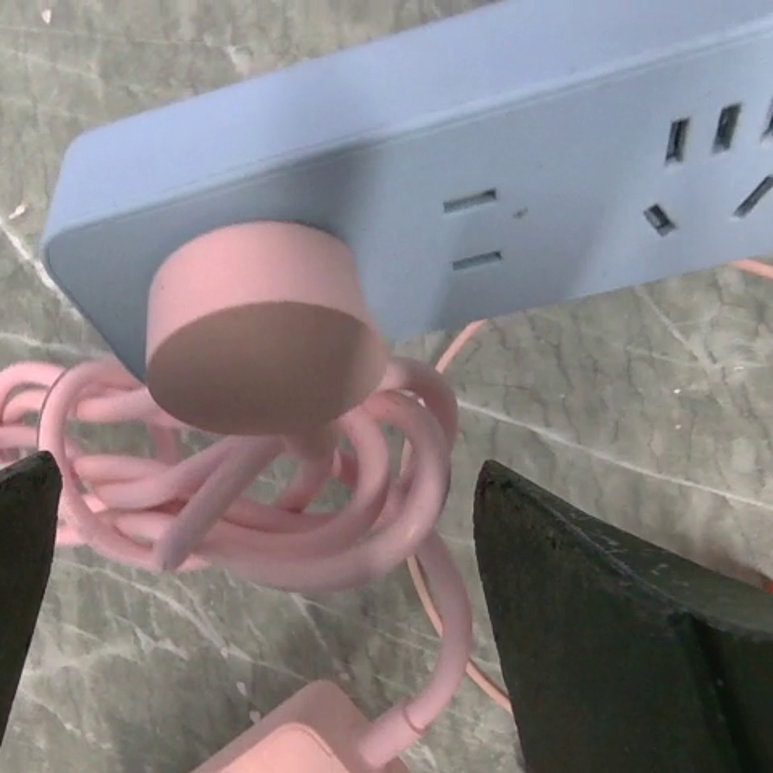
- If this image were projected onto a see-through screen, is the pale blue socket strip on the right or left for viewers behind the screen?
- Left
- Quick one: tapping the pale blue socket strip to move it farther from the round pink plug. right or left side, as seen in the image?
- Left
- Is it false that the round pink plug sits left of the photo's centre?
- No
